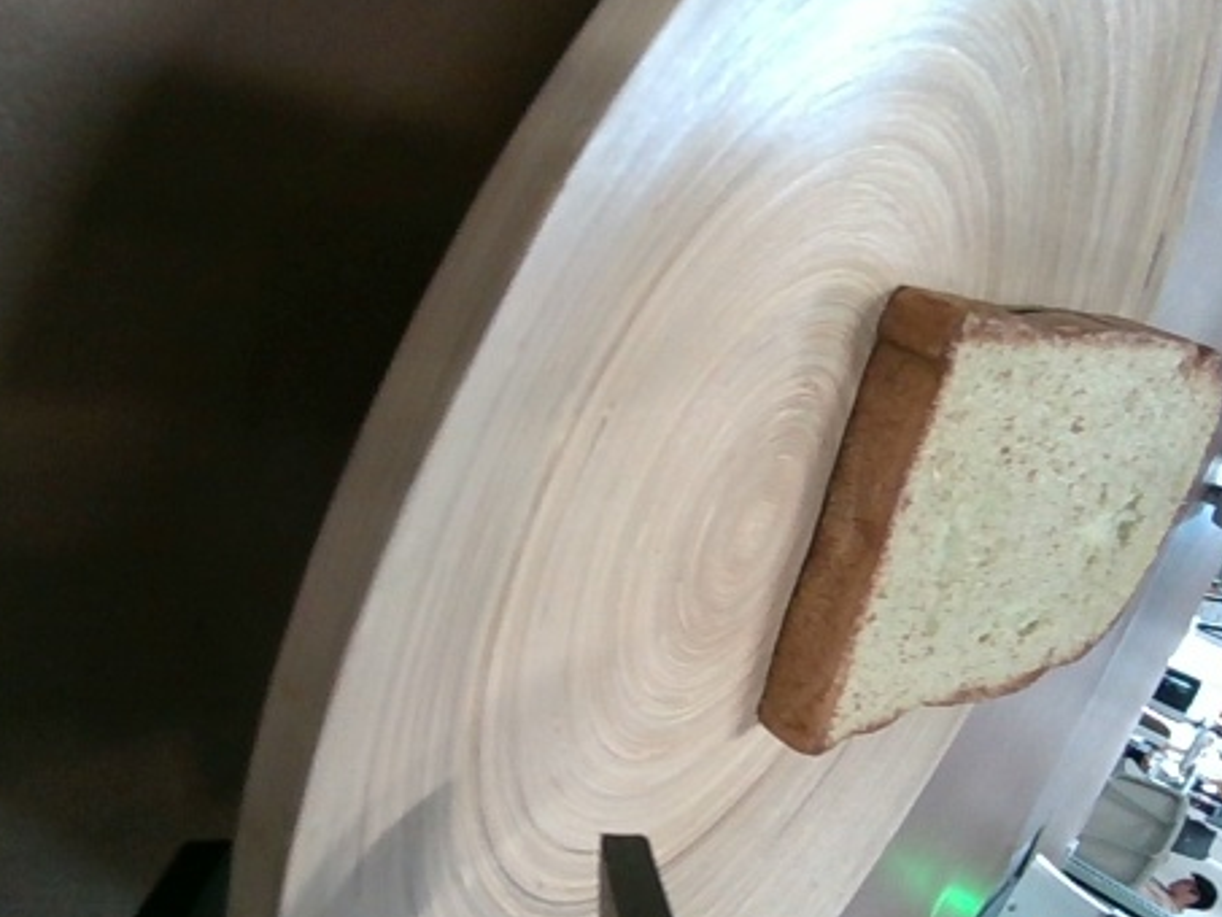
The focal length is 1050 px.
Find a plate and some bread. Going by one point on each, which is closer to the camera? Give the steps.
Plate: pixel (694, 376), depth ≈ 17.8 cm
Bread: pixel (1004, 524), depth ≈ 26.4 cm
Depths: 17.8 < 26.4
Closer: plate
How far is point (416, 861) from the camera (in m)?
0.151
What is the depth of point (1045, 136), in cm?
22.2
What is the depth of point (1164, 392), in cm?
27.8
